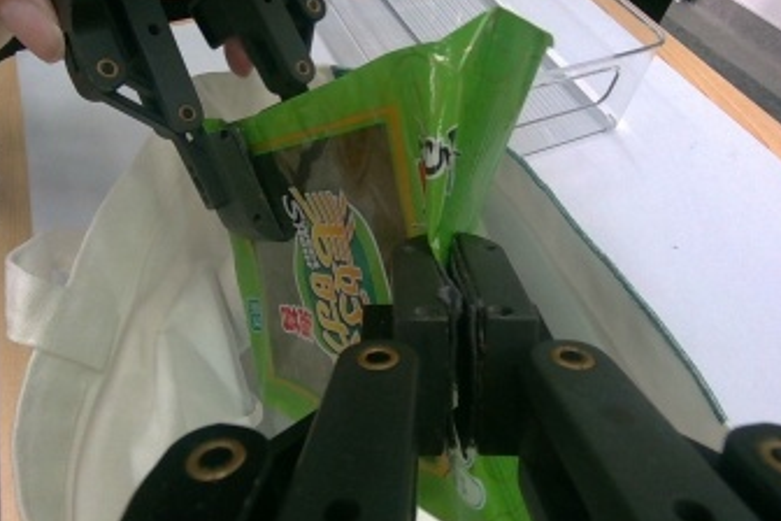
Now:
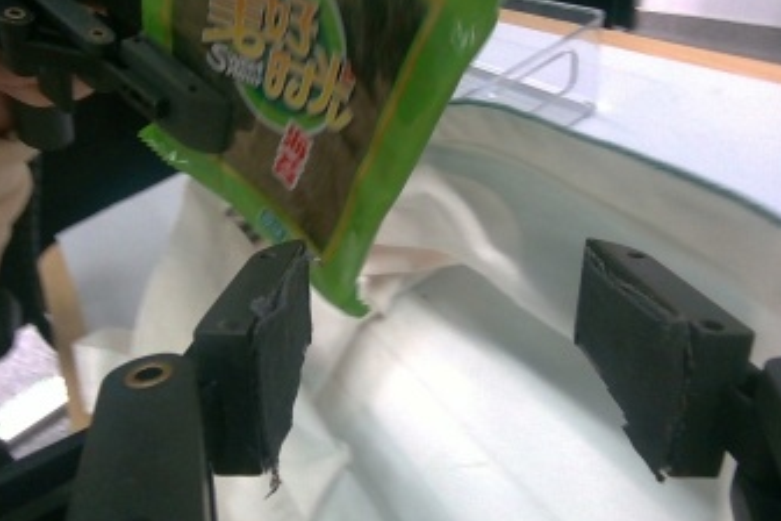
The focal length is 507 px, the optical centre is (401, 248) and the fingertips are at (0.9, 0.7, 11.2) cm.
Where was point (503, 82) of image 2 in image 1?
[559, 76]
